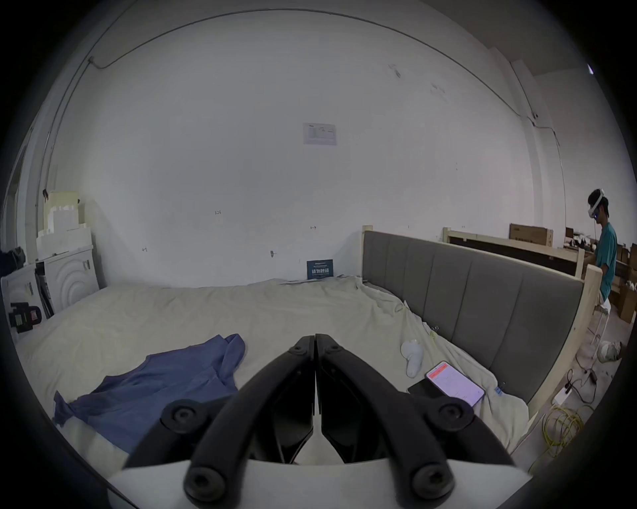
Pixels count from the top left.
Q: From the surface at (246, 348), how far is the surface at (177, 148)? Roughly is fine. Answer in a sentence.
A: Going straight from the surface at (246, 348) to the surface at (177, 148) covers 52 inches.
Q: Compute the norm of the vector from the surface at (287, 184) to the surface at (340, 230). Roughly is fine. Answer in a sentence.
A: As the crow flies, the surface at (287, 184) to the surface at (340, 230) is 18 inches.
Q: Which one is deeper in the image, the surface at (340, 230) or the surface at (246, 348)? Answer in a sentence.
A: Out of the surface at (246, 348) and the surface at (340, 230), the one further from the camera is the surface at (340, 230).
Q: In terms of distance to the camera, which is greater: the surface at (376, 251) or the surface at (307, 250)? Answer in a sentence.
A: In terms of distance to the camera, between the surface at (376, 251) and the surface at (307, 250) the larger belongs to the surface at (307, 250).
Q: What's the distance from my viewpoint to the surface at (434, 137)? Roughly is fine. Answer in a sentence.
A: The surface at (434, 137) appears at a camera distance of 49 inches.
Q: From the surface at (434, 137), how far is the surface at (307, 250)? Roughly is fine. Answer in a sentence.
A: From the surface at (434, 137) to the surface at (307, 250) it is 59 inches.
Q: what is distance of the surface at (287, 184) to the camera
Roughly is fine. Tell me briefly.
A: The surface at (287, 184) is at a depth of 44 inches.
